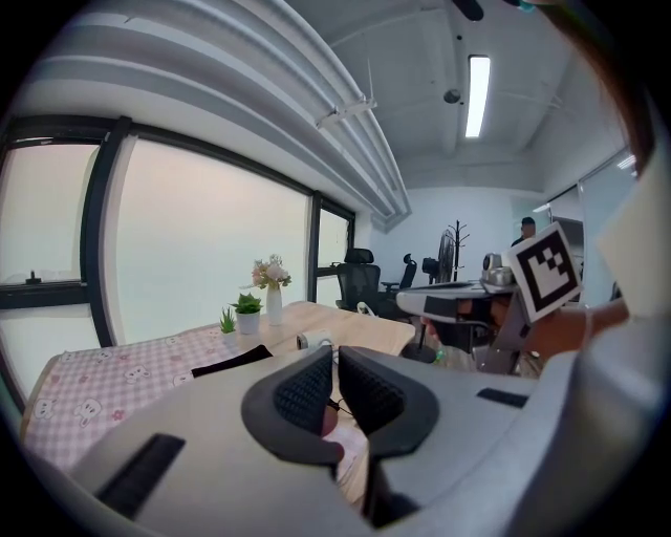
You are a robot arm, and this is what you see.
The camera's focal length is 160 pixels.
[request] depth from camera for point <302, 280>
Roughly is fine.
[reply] It's 1.7 meters away.
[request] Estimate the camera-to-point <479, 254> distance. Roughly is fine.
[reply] Roughly 2.2 meters from the viewpoint.
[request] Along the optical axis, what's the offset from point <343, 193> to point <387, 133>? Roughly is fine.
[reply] Approximately 0.5 meters.
